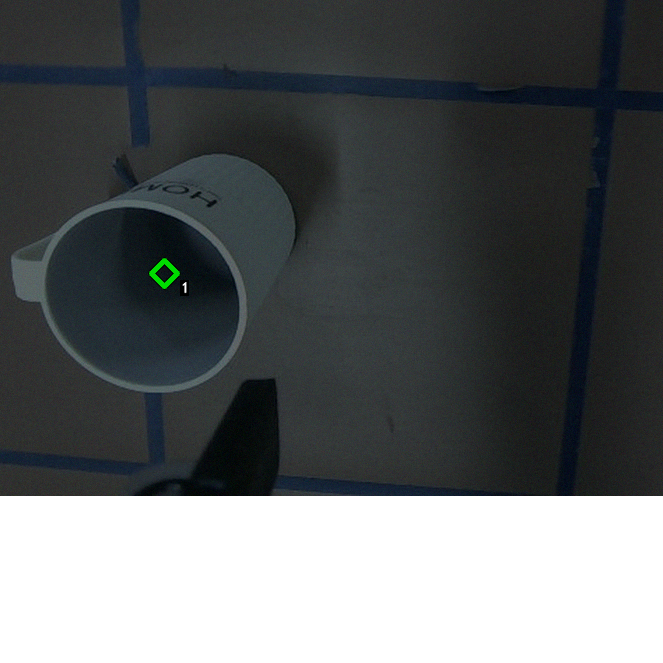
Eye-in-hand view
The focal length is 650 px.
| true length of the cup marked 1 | 11.8cm. |
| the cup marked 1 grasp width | 7.8cm. |
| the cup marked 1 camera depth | 33.6cm. |
